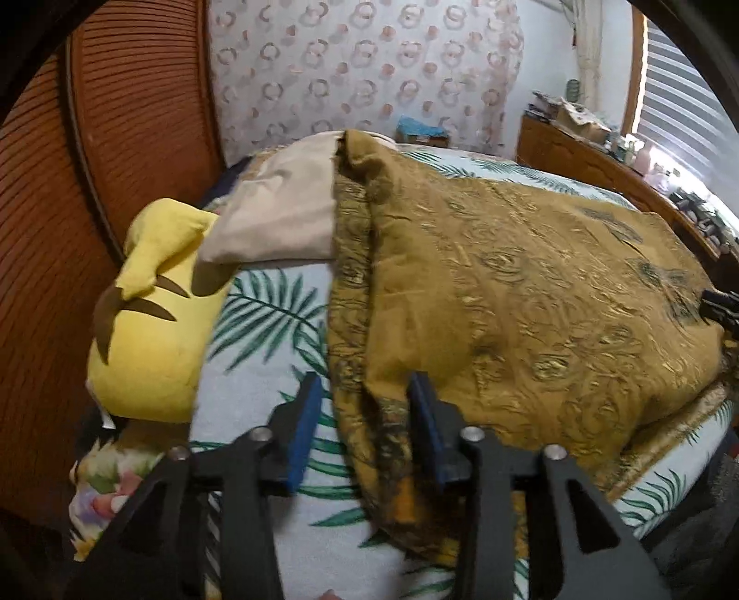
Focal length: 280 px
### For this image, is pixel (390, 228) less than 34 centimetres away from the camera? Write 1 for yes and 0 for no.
1

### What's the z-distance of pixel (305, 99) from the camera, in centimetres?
I'd estimate 155.0 centimetres.

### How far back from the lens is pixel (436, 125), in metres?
It's roughly 1.755 metres from the lens.

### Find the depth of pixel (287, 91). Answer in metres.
It's 1.486 metres away.

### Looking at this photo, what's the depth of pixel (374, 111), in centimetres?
It's 167.3 centimetres away.

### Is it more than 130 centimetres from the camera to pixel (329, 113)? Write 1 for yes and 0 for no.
1

